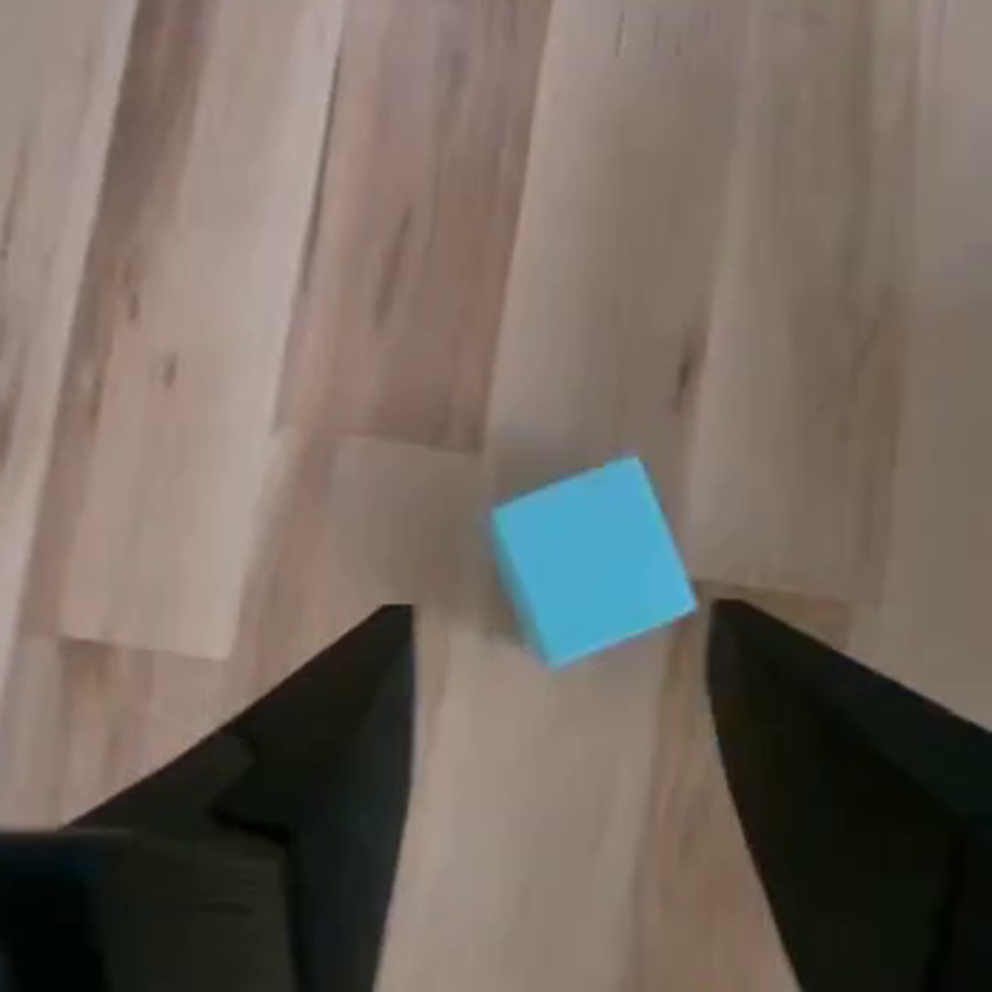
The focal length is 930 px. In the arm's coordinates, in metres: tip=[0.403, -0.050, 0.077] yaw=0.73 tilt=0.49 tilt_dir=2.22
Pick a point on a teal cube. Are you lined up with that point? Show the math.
Teal cube: at (594, 560)
Going straight down, the gripper lands at: (531, 626)
Gap right in the picture: about 0.011 m
Gap up in the picture: about 0.011 m
Picture right, in the arm's axes = (cos(yaw), sin(yaw)) = (cos(0.73), sin(0.73)) = (0.745, 0.667)
Picture up, in the arm's axes = (-sin(yaw), cos(yaw)) = (-0.667, 0.745)
Move = gap right * picture right + gap up * picture up = 0.011 * (0.745, 0.667) + 0.011 * (-0.667, 0.745) = (0.001, 0.016) m
Target = tip + move = (0.403, -0.050) + (0.001, 0.016) = (0.404, -0.034) m
Distance to move = sqrt(0.001^2 + 0.016^2) = 0.016 m
Lined up (within 0.02 m)? 0.016 < 0.02, so yes
